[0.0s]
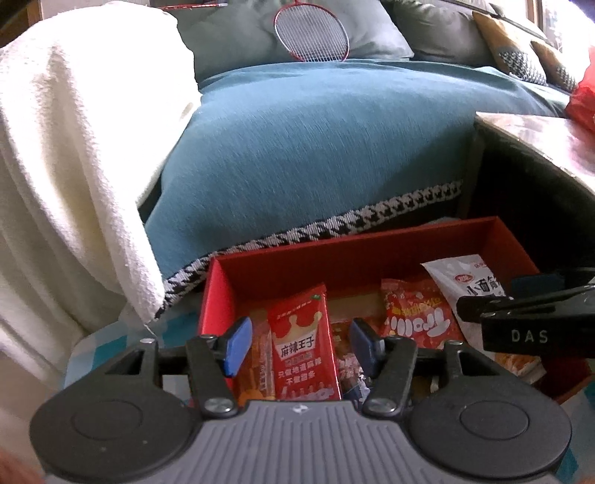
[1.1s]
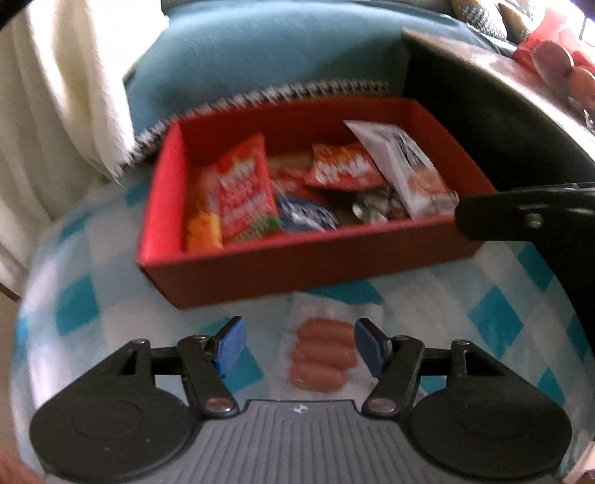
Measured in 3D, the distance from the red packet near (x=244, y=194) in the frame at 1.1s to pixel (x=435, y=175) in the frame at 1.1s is 6.7 in.
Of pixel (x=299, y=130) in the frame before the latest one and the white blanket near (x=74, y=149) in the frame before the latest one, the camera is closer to the white blanket near (x=74, y=149) in the frame before the latest one.
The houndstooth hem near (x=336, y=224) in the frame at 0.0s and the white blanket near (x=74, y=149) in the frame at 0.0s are 8.7 in apart.
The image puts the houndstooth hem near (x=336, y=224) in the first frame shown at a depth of 9.4 in.
